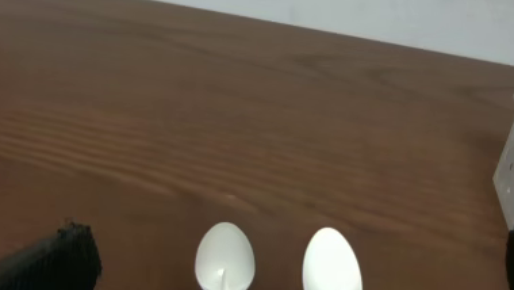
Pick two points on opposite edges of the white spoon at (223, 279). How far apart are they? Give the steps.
Actual size: about 3.3 cm
Edges: (198, 279), (252, 279)
Apparent size = 252 - 198 = 54 px
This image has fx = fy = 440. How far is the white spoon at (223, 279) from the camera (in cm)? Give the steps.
Depth = focal length * actual size / apparent size = 440 * 3.3 / 54 = 26.9 cm
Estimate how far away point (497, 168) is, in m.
0.39
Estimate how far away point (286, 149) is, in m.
0.39
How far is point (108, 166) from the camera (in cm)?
34.3
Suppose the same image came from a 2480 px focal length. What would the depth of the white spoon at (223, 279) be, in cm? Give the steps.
Depth = focal length * actual size / apparent size = 2480 * 3.3 / 54 = 151.6 cm
